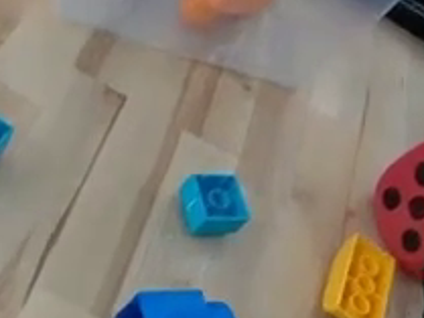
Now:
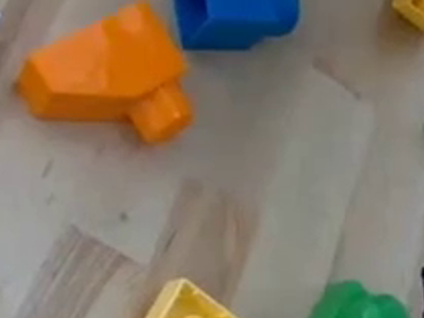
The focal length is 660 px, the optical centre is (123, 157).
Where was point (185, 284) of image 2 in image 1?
out of view
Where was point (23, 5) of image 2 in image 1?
out of view
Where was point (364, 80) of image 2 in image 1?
out of view
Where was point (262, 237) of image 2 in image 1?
out of view
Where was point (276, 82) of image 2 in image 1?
out of view
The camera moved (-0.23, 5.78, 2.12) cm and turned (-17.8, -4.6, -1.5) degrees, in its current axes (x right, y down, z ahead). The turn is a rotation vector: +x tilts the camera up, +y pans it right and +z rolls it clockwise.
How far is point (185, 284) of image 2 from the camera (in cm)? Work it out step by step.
Same point in image 1: out of view, so can't triangulate
Depth ≈ 27.3 cm
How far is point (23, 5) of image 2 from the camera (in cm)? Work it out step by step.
Same point in image 1: out of view, so can't triangulate
Depth ≈ 30.8 cm
